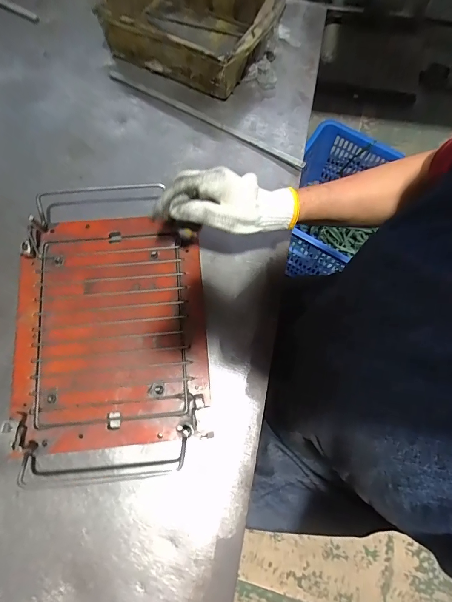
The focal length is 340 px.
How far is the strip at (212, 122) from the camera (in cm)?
53.2
